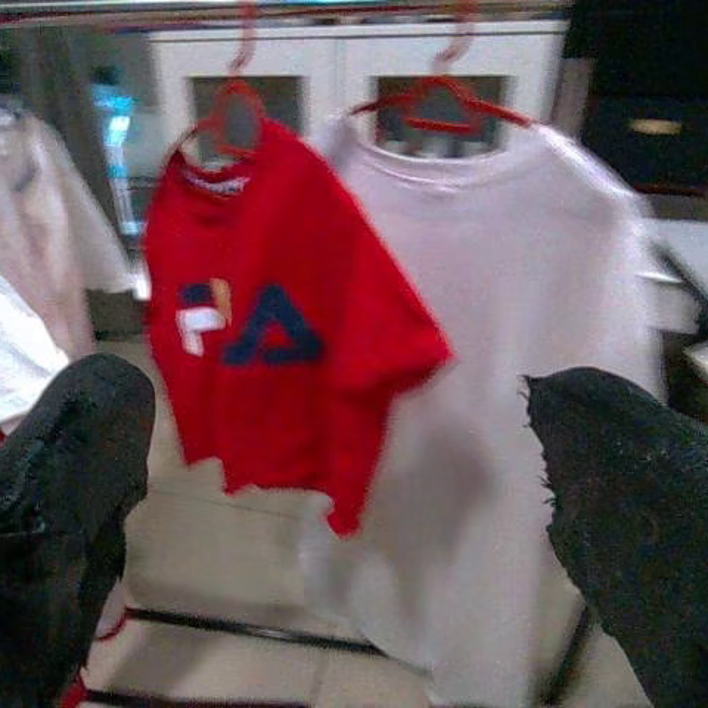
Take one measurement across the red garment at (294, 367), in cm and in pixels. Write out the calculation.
Real size ≈ 38.5 cm
Edge pixels: (165, 172), (371, 482)
Apparent size = √((371 − 165)² + (482 − 172)²) = 372 px
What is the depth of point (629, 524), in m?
0.077
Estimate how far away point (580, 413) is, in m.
0.089
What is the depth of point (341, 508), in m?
0.600
